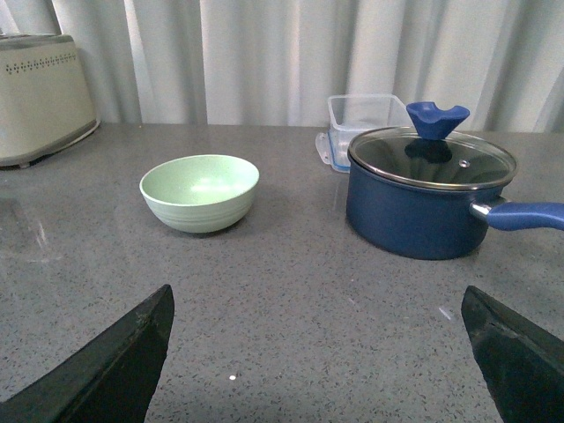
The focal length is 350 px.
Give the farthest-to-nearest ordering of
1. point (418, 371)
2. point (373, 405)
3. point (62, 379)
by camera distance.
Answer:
point (418, 371), point (373, 405), point (62, 379)

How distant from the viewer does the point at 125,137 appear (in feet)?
2.31

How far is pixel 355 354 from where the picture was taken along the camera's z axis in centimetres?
25.8

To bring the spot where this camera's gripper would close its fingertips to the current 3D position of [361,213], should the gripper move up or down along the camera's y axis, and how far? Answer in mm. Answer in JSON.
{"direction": "up", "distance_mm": 25}

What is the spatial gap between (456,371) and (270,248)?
0.20 m

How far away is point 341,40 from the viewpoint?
669 mm

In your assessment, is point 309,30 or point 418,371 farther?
point 309,30

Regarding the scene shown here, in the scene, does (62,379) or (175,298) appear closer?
(62,379)

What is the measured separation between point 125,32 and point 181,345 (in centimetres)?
65.8

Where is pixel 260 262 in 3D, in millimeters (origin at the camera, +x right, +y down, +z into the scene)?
(-22, 46, 353)

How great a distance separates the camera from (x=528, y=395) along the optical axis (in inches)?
3.00

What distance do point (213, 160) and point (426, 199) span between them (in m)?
0.27

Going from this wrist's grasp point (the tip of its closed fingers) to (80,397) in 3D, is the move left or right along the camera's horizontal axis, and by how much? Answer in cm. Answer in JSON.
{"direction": "left", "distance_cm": 4.3}

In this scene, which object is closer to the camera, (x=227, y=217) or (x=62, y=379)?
(x=62, y=379)

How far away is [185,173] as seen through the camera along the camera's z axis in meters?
0.45

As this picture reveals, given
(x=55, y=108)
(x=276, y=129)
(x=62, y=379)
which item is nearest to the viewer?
(x=62, y=379)

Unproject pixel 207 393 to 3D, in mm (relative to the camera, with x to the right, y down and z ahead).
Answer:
(-50, 119, 233)

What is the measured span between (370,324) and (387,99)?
540mm

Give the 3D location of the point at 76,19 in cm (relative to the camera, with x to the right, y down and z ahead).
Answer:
(-38.9, -37.0, 65.5)

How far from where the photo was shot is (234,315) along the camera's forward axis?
29.1cm

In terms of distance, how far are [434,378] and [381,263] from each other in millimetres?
128

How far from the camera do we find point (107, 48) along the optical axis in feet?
2.31

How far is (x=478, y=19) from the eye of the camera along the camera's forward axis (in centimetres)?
61.8

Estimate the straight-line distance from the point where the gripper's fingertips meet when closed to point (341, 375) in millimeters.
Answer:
171

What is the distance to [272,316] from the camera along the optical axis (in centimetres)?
29.0

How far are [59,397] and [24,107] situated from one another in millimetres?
627

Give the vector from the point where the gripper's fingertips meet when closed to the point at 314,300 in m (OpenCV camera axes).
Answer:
(0.020, 0.052, 0.206)
